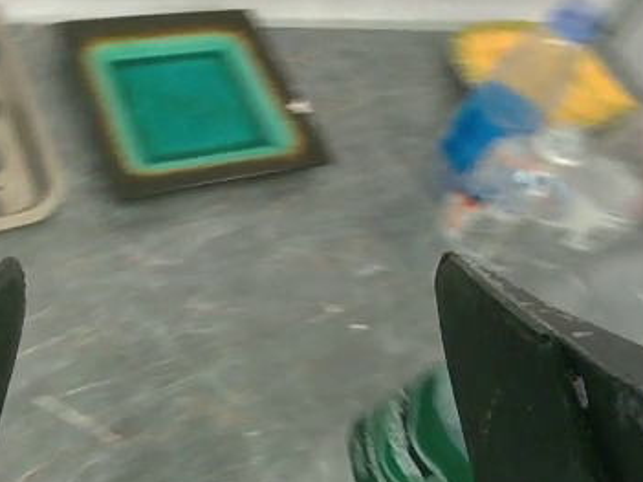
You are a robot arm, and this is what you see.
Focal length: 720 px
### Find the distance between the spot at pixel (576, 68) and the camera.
approximately 58.0 cm

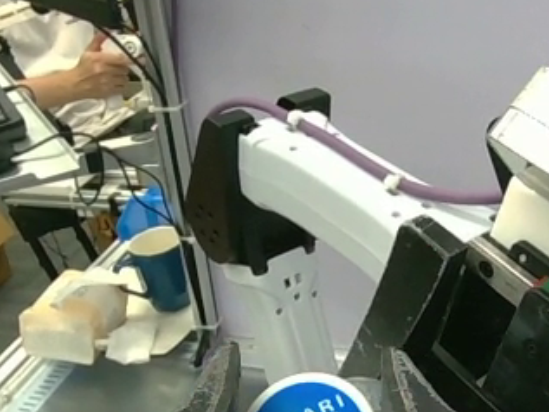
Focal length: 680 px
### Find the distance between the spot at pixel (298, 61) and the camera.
approximately 76.1 cm

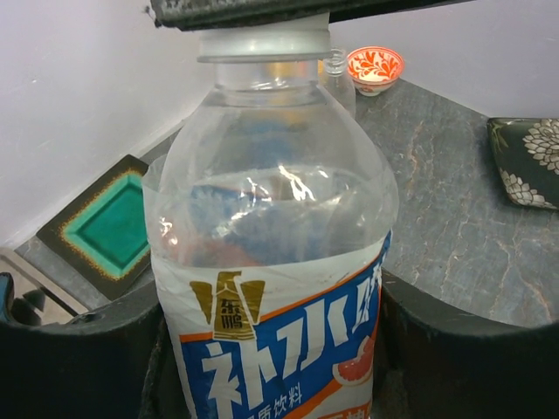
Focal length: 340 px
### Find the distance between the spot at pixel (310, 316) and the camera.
approximately 7.3 cm

